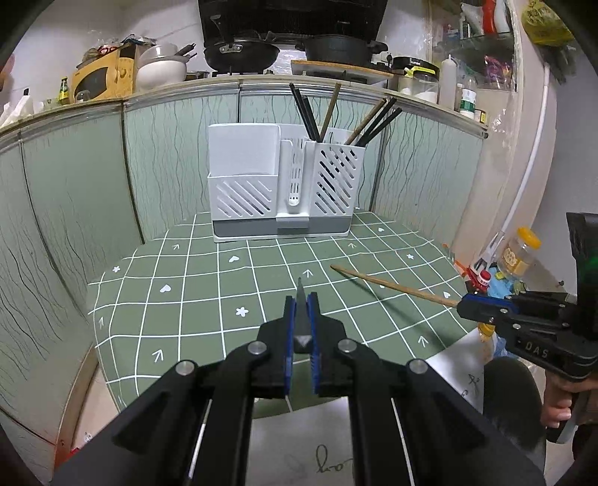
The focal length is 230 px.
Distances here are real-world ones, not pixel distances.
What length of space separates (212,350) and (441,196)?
864mm

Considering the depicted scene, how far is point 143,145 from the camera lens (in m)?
0.610

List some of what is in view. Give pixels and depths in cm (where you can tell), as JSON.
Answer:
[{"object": "white utensil holder", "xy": [284, 187], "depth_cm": 34.4}, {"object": "black chopstick", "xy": [300, 299]}]

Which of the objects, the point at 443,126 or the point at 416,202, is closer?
the point at 443,126

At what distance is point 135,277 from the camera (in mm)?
265

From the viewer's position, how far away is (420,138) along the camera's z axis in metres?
0.614

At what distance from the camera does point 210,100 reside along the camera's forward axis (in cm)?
55.8

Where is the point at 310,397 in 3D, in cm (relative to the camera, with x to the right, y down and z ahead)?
(1.0, 13.5, 17.5)

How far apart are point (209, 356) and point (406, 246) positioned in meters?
0.374

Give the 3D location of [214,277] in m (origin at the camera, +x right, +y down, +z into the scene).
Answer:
(-0.113, 0.040, 0.292)

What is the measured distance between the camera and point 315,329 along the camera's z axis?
8.9 centimetres

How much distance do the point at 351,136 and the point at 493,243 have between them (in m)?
0.723

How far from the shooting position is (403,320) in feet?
0.836

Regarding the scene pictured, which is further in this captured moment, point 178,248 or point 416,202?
point 416,202

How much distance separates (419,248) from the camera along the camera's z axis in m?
0.399

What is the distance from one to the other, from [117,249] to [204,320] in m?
0.709

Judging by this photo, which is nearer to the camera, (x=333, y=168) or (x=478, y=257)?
(x=333, y=168)

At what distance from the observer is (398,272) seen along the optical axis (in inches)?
13.12
